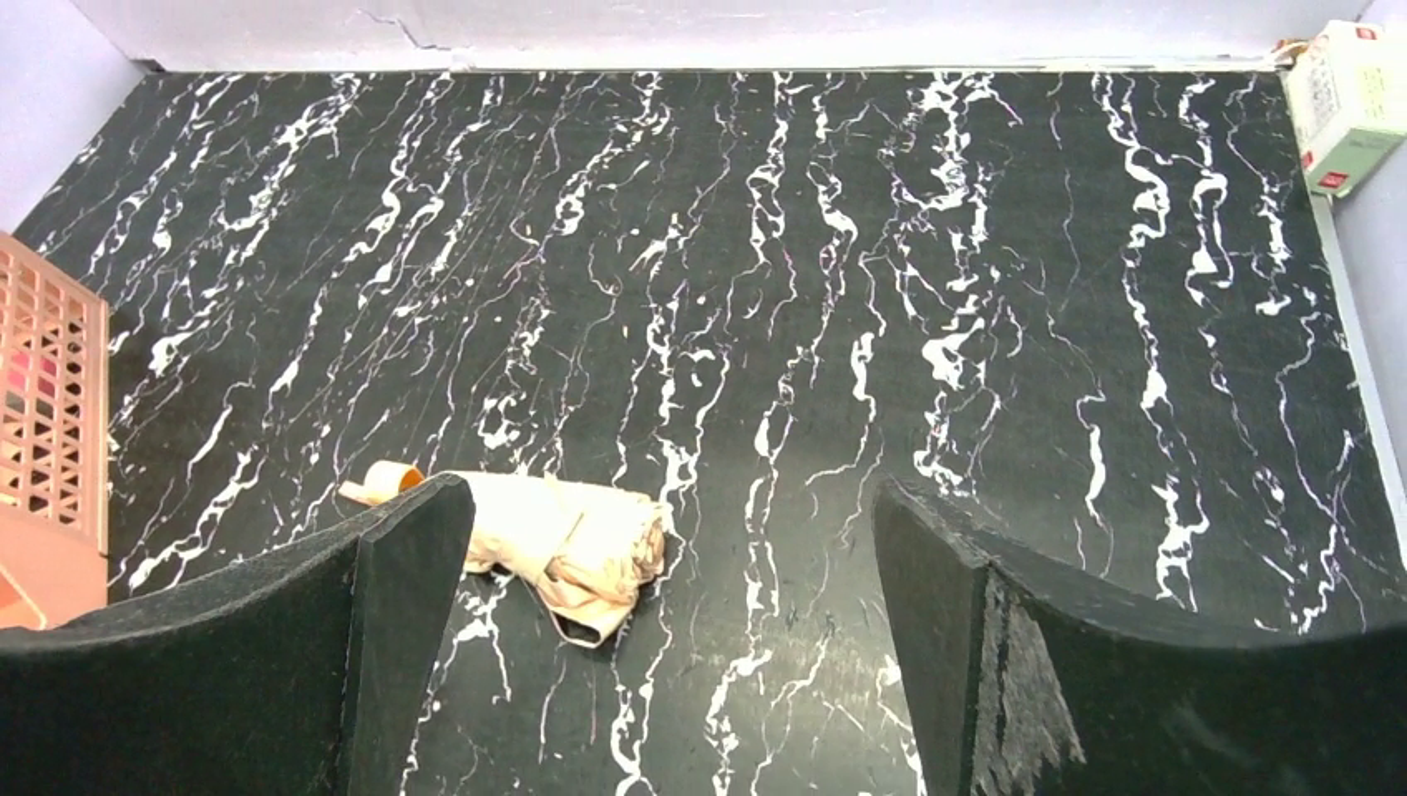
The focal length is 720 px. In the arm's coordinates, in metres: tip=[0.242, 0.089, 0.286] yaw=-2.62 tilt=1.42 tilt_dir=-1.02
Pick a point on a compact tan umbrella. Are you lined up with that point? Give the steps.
Compact tan umbrella: pixel (573, 534)
Going straight down, the gripper lands at: (775, 700)
Error right in the picture ≈ -0.101 m
Error up in the picture ≈ 0.080 m
Picture right, in the arm's axes = (cos(yaw), sin(yaw)) = (cos(-2.62), sin(-2.62)) = (-0.867, -0.498)
Picture up, in the arm's axes = (-sin(yaw), cos(yaw)) = (0.498, -0.867)
Move = error right × picture right + error up × picture up = -0.101 × (-0.867, -0.498) + 0.080 × (0.498, -0.867) = (0.127, -0.019) m
Target = tip + move = (0.242, 0.089) + (0.127, -0.019) = (0.369, 0.070) m
Distance to move = √(0.127² + (-0.019)²) = 0.128 m
Lined up (within 0.02 m)? 0.128 ≥ 0.02, so no
